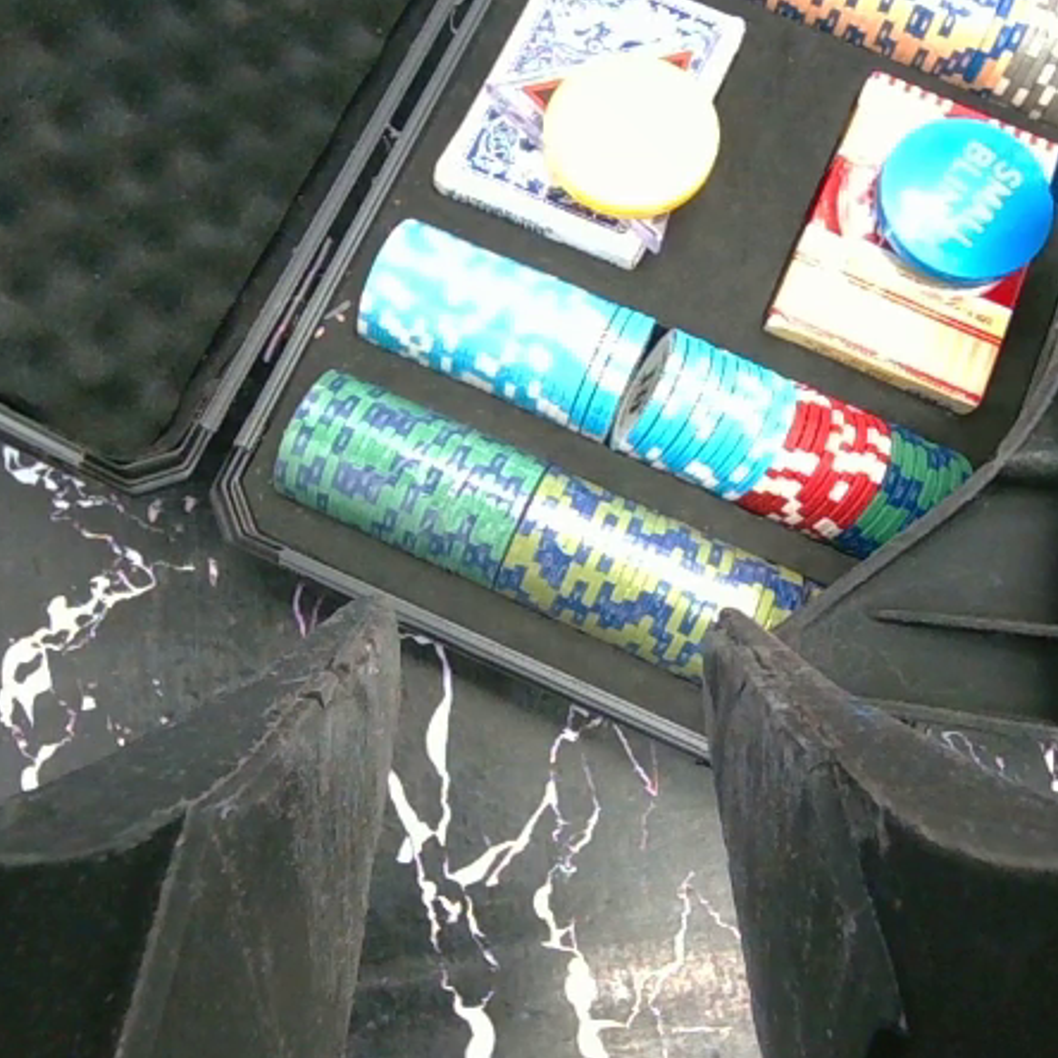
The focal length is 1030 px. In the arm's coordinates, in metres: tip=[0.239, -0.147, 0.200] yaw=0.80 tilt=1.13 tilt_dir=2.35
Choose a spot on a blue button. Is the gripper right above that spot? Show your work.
Blue button: at (963, 196)
Going straight down, the gripper lands at: (528, 708)
Offset right in the picture ~ 0.120 m
Offset up in the picture ~ 0.136 m
Picture right, in the arm's axes = (cos(yaw), sin(yaw)) = (cos(0.80), sin(0.80)) = (0.697, 0.717)
Picture up, in the arm's axes = (-sin(yaw), cos(yaw)) = (-0.717, 0.697)
Move = offset right * picture right + offset up * picture up = 0.120 * (0.697, 0.717) + 0.136 * (-0.717, 0.697) = (-0.014, 0.181) m
Target = tip + move = (0.239, -0.147) + (-0.014, 0.181) = (0.225, 0.034) m
Length of the move = sqrt((-0.014)**2 + 0.181**2) = 0.182 m
Lined up (within 0.02 m)? 0.182 >= 0.02, so no
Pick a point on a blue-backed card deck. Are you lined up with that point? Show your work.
Blue-backed card deck: at (599, 13)
Going straight down, the gripper lands at: (528, 708)
Offset right in the picture ~ 0.019 m
Offset up in the picture ~ 0.207 m
Picture right, in the arm's axes = (cos(yaw), sin(yaw)) = (cos(0.80), sin(0.80)) = (0.697, 0.717)
Picture up, in the arm's axes = (-sin(yaw), cos(yaw)) = (-0.717, 0.697)
Move = offset right * picture right + offset up * picture up = 0.019 * (0.697, 0.717) + 0.207 * (-0.717, 0.697) = (-0.135, 0.158) m
Target = tip + move = (0.239, -0.147) + (-0.135, 0.158) = (0.104, 0.011) m
Length of the move = sqrt((-0.135)**2 + 0.158**2) = 0.208 m
Lined up (within 0.02 m)? 0.208 >= 0.02, so no
